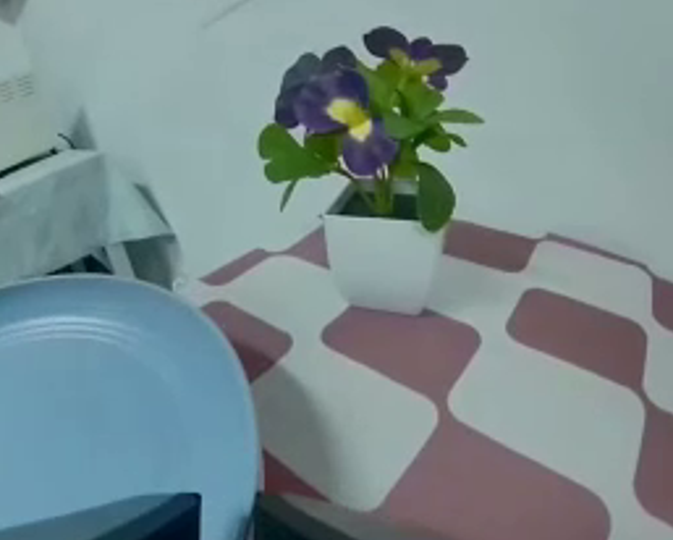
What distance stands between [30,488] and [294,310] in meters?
0.182

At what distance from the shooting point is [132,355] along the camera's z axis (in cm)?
15.7

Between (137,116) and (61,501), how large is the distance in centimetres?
87.1

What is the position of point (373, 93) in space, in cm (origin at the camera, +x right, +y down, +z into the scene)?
(2.0, -8.6, 19.1)

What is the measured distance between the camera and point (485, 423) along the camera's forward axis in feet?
0.592

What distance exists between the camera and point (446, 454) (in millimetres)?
167

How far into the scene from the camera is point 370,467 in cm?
16.3

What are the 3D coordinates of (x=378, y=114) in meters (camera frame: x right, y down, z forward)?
(0.021, -0.072, 0.183)

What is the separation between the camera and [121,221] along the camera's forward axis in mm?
842

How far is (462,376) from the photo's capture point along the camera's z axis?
206 mm

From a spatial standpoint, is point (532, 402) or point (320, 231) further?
point (320, 231)

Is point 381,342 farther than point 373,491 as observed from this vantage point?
Yes

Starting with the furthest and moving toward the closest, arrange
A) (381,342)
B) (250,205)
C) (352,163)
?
(250,205) → (381,342) → (352,163)

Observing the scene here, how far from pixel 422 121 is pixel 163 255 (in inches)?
38.38

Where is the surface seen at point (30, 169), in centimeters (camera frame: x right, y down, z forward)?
(-77.3, -28.3, 80.9)

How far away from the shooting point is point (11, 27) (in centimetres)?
121.4

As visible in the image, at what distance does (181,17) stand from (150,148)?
34.9cm

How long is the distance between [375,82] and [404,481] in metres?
0.187

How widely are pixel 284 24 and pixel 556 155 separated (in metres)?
0.326

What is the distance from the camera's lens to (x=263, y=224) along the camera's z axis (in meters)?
0.634

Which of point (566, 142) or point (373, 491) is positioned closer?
point (373, 491)

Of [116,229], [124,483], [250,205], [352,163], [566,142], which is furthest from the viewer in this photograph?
[116,229]

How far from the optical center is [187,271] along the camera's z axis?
0.953 metres
